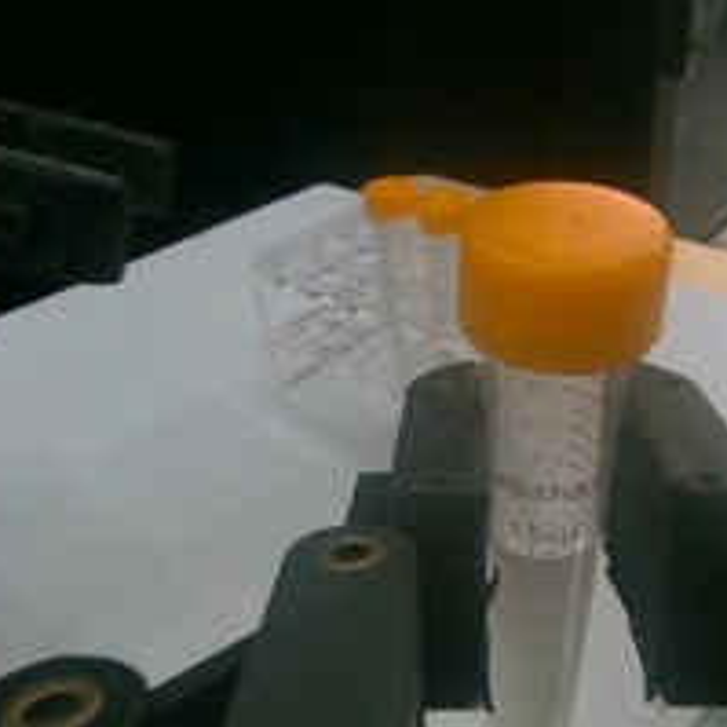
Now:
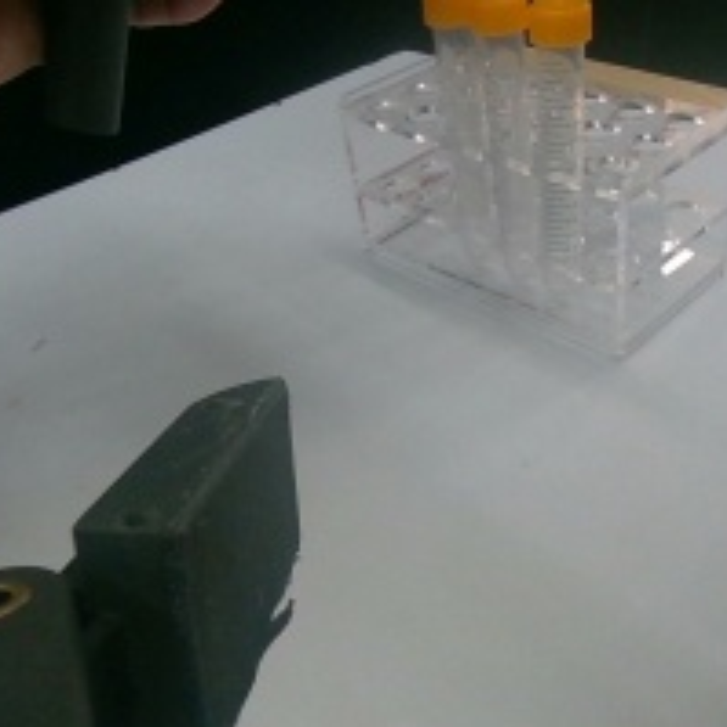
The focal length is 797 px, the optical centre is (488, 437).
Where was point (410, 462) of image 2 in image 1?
hidden
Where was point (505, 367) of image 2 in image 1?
hidden
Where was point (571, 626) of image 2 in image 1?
out of view
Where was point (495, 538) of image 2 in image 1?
hidden
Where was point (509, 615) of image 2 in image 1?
out of view
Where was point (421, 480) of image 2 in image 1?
hidden
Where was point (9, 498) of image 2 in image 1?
out of view
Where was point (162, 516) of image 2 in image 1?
on the gripper
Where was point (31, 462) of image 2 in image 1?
out of view
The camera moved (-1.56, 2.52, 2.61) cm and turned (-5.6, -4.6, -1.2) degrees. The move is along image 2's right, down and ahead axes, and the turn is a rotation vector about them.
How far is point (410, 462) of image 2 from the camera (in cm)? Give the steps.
Same point in image 1: hidden, so can't triangulate
Depth by eye ≈ 28.4 cm
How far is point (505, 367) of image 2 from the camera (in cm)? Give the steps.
Same point in image 1: hidden, so can't triangulate
Depth by eye ≈ 31.9 cm
